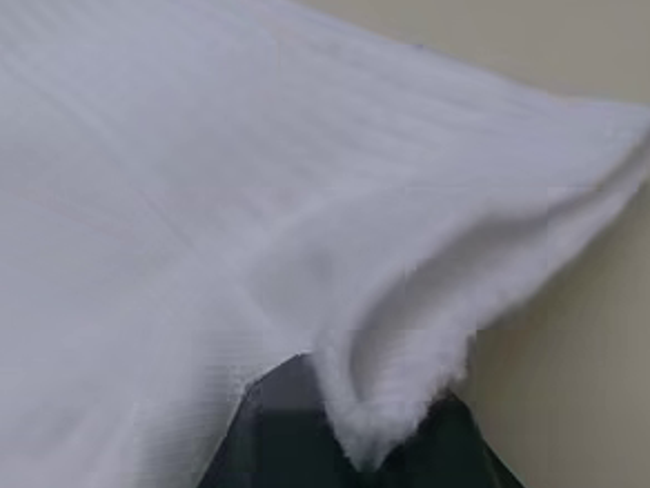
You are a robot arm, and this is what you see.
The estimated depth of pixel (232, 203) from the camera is 0.11m.
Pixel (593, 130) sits 0.11m from the camera.
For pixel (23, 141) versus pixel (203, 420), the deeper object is pixel (23, 141).
